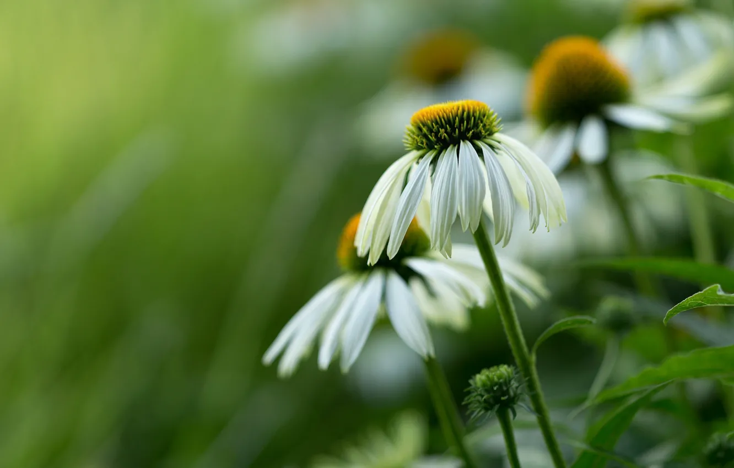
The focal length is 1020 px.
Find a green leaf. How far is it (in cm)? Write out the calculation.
Pixel: (563, 327)
Edge pixels: (533, 344), (592, 317)
Apparent size = sqrt((592 - 533)**2 + (344 - 317)**2) = 65 px
Actual size ~ 1.8 cm
Depth = focal length * actual size / apparent size = 1020 * 1.8 / 65 = 28.2 cm
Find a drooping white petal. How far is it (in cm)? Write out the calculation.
Pixel: (444, 201)
Edge pixels: (440, 251), (448, 147)
Apparent size = sqrt((448 - 440)**2 + (251 - 147)**2) = 104 px
Actual size ~ 2.9 cm
Depth = focal length * actual size / apparent size = 1020 * 2.9 / 104 = 28.4 cm
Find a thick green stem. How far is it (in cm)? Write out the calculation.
Pixel: (627, 224)
Edge pixels: (605, 161), (650, 295)
Apparent size = sqrt((650 - 605)**2 + (295 - 161)**2) = 141 px
Actual size ~ 5.4 cm
Depth = focal length * actual size / apparent size = 1020 * 5.4 / 141 = 39.1 cm
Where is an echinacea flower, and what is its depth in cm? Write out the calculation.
Pixel: (393, 298)
Edge pixels: (265, 353), (523, 265)
Apparent size = sqrt((523 - 265)**2 + (353 - 265)**2) = 273 px
Actual size ~ 8.8 cm
Depth = focal length * actual size / apparent size = 1020 * 8.8 / 273 = 32.9 cm
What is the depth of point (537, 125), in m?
0.425
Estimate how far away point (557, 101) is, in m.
0.409
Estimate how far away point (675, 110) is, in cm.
39.3
